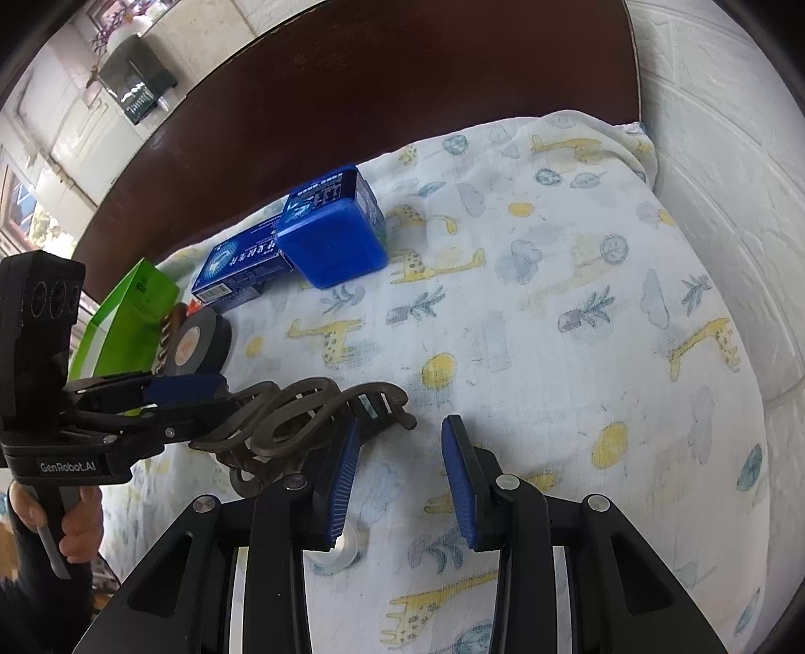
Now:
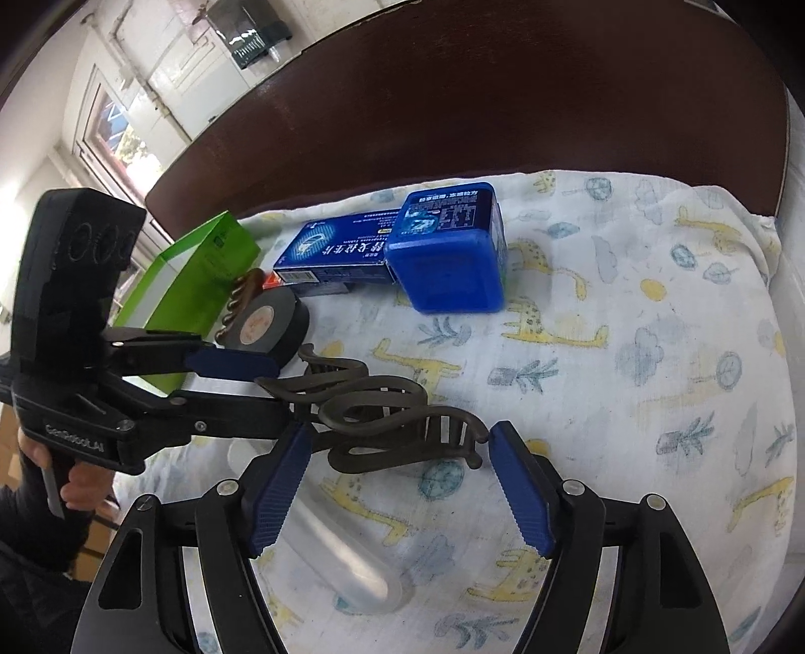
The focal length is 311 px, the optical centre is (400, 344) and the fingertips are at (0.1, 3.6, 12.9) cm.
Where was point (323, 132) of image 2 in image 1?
[213, 164]
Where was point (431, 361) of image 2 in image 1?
[336, 324]
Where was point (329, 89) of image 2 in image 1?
[213, 124]
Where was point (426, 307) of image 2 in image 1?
[323, 282]
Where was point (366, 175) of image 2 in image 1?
[257, 194]
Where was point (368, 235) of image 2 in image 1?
[264, 238]
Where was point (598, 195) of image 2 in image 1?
[456, 150]
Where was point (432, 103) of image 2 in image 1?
[300, 115]
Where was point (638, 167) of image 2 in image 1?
[491, 117]
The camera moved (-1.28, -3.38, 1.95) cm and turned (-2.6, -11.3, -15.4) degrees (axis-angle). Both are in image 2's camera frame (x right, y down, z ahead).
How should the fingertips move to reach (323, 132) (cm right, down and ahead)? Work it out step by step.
Same point in image 1: (213, 164)
Lens distortion: too large to triangulate
Estimated depth: about 21.2 cm
Right of the camera: about -6.5 cm
Down from the camera: about -17.8 cm
From the fingertips = (right, down, depth) - fingertips = (-6.5, -17.8, 21.2) - (0.1, 3.6, 12.9) = (-6.6, -21.4, 8.3) cm
Is that point where the fingertips would close? no
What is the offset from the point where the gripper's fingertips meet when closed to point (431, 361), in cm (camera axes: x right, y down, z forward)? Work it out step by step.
Same point in image 1: (336, 324)
Lens distortion: small
With the camera's turn undone = (336, 324) rotated by (2.6, 11.3, 15.4) degrees = (407, 302)
Disparity in y = 302 - 361 = -59 px
Pixels from centre = 302 - 344 = -42 px
Depth = (focal length * move down - pixels from centre * move ahead) / disparity = (311 * (-3.38) - (-42) * 1.95) / (-59) = (-1051.18 - (-81.9)) / (-59) = -969.28 / (-59) = 16.4 cm
Right of the camera = (x - centre x) * depth / focal length = (431 - 400) * 16.4 / 311 = 1.6 cm
Down from the camera = (y - centre y) * depth / focal length = (361 - 344) * 16.4 / 311 = 0.9 cm
From the fingertips = (right, down, depth) - fingertips = (1.6, 0.9, 16.4) - (0.1, 3.6, 12.9) = (1.5, -2.7, 3.5) cm
Is that point where the fingertips would close? no
